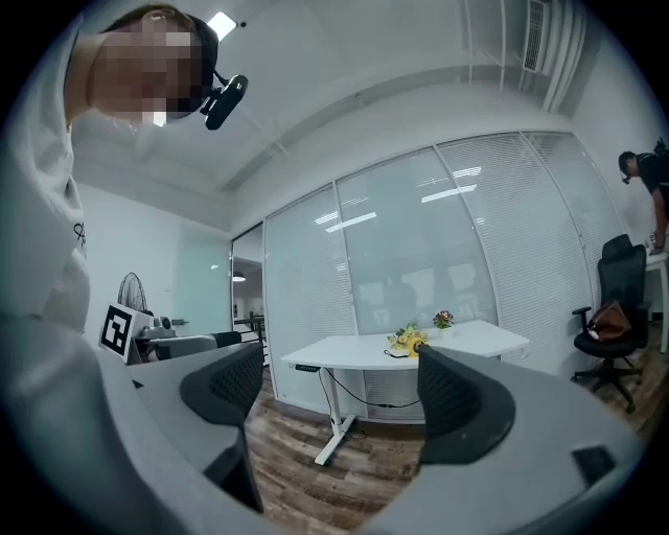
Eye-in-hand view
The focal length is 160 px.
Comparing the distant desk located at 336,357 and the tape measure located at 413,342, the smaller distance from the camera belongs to the tape measure.
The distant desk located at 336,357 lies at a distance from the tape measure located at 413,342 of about 0.4 metres.
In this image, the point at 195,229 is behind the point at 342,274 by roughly 0.5 metres.
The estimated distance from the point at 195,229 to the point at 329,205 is 2.0 metres.
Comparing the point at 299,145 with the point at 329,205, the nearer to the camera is the point at 329,205.
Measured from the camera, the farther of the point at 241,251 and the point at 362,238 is the point at 241,251.
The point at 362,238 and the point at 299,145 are 1.8 metres apart.
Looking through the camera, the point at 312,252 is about 1.5 metres away.
